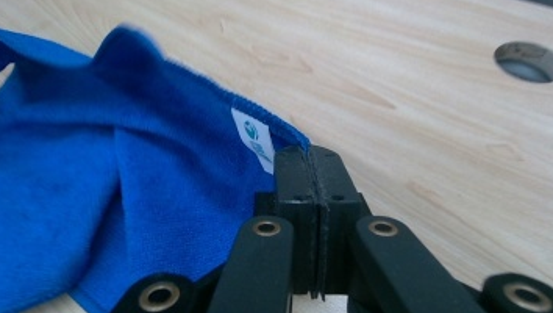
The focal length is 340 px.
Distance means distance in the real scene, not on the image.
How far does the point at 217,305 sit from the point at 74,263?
167 millimetres

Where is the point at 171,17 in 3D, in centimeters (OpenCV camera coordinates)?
(-10.4, -13.7, 33.1)

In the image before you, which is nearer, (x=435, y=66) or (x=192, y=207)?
(x=192, y=207)

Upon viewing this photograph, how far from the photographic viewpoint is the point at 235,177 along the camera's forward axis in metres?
0.186

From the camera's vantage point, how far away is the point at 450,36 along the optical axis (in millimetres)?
286

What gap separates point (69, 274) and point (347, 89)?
0.214 meters

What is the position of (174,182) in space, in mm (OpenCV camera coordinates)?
(-61, 15, 201)

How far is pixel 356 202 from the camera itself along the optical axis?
0.260 feet

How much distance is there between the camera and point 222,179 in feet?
0.621

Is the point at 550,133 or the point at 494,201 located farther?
the point at 550,133

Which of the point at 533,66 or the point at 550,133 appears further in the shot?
the point at 533,66

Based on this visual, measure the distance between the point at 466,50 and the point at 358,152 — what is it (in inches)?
5.52

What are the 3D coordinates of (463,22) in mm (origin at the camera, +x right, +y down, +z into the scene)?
(164, -118, 296)

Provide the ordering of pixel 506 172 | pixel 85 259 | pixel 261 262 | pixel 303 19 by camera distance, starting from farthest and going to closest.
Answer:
pixel 303 19 > pixel 506 172 > pixel 85 259 > pixel 261 262

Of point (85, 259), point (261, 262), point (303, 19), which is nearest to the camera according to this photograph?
point (261, 262)

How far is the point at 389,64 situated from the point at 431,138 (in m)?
0.077

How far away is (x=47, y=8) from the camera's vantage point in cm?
35.8

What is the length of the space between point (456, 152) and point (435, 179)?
0.027 meters

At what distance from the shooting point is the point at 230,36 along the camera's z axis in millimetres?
307

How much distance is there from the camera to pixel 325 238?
0.259 ft

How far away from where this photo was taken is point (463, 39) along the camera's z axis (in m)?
0.283

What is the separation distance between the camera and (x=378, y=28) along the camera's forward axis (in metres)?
0.299
